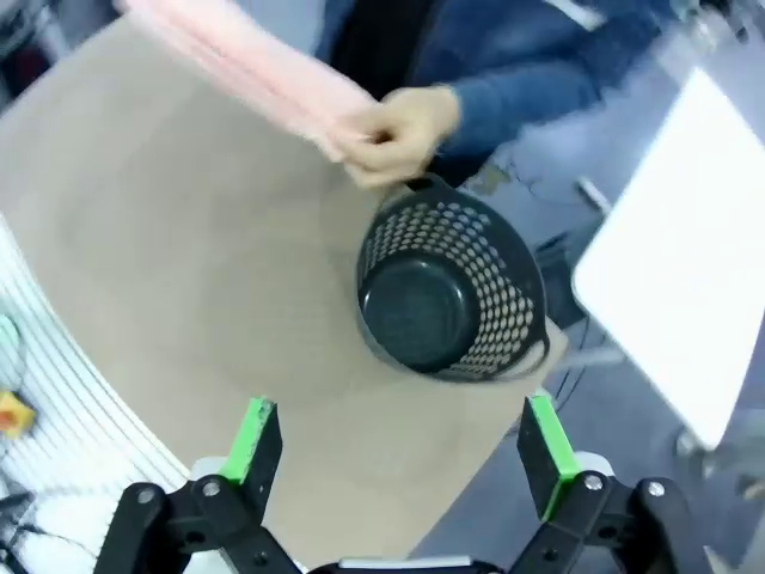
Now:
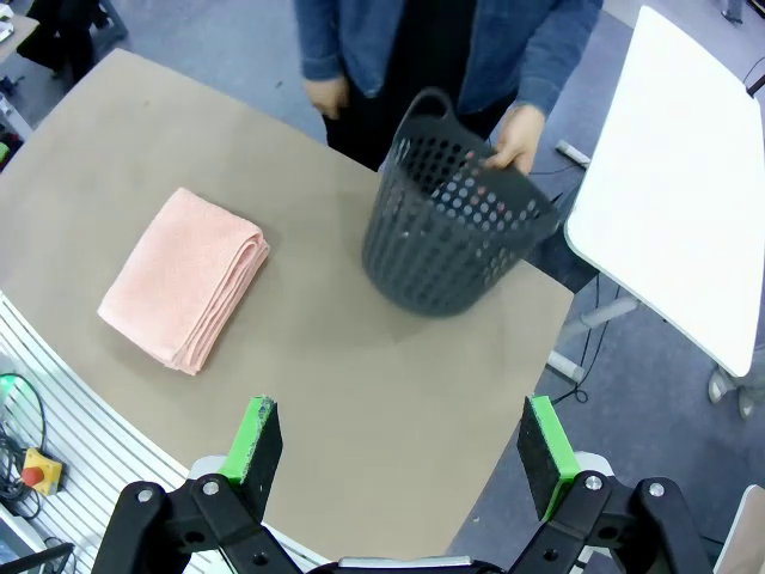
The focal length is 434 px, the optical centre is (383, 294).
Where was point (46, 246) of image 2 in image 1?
[55, 192]
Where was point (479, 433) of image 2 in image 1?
[451, 460]
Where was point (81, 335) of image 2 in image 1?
[77, 290]
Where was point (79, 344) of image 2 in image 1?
[73, 299]
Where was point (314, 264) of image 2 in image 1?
[323, 266]
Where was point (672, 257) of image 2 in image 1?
[668, 323]
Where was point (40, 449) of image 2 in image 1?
[16, 392]
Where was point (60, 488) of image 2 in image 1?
[29, 435]
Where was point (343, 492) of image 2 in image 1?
[310, 493]
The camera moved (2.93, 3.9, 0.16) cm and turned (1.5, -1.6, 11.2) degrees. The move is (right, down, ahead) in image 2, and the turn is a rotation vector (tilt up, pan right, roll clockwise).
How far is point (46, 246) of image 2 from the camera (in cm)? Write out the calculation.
In image 1: (55, 192)
Lens distortion: too large to triangulate
Estimated depth: about 66.2 cm
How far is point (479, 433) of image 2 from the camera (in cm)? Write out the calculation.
In image 1: (451, 460)
Lens distortion: too large to triangulate
Estimated depth: about 65.7 cm
